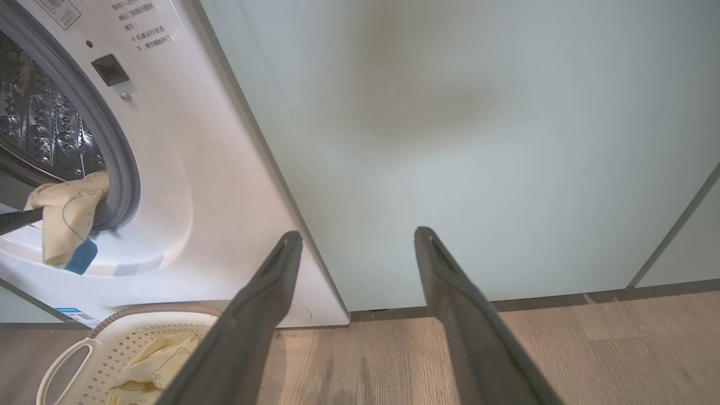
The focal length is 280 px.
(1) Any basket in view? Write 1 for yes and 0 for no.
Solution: 1
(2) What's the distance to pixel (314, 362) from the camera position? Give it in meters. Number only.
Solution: 0.482
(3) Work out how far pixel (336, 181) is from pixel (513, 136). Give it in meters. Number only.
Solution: 0.162
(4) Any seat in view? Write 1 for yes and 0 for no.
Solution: 0
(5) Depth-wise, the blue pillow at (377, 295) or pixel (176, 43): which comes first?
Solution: no blue pillow in view
